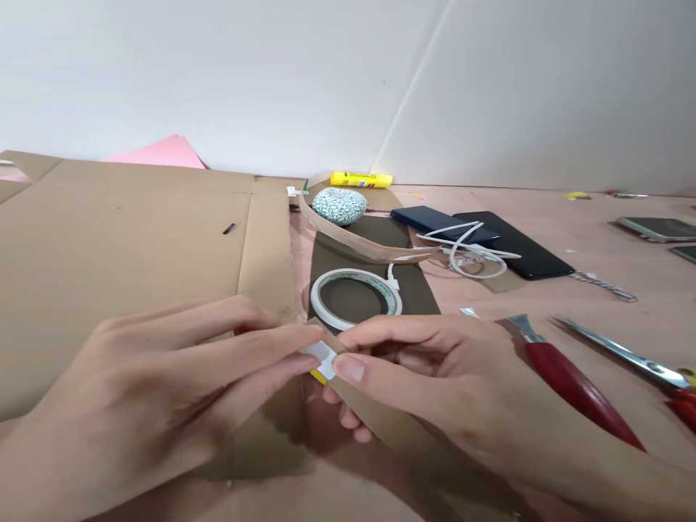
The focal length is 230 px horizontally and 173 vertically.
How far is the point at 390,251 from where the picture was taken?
288 mm

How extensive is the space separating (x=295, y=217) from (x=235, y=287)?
18.5cm

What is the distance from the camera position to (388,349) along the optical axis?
15.9 cm

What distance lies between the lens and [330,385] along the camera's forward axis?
5.06 inches

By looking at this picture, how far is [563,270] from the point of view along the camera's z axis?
39.4 cm

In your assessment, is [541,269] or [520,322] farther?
[541,269]

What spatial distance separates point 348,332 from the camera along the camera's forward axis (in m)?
0.141

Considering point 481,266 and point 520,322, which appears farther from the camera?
point 481,266

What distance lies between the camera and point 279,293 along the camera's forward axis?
0.224m

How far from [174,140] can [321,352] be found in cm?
47.1

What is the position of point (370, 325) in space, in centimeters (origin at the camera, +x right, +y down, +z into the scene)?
(1.2, 5.1, 14.2)

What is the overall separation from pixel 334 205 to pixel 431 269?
6.55 inches

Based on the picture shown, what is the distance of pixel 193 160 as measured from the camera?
0.350 metres

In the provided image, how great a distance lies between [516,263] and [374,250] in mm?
209

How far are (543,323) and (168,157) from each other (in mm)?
603

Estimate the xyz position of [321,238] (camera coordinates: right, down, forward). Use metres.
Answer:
(-0.039, -0.042, 0.322)

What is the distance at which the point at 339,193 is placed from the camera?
0.329 meters

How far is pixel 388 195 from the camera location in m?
0.467

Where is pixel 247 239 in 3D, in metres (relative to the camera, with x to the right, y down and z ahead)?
(-0.127, -0.036, 0.270)

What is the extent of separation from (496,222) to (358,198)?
25.1 cm
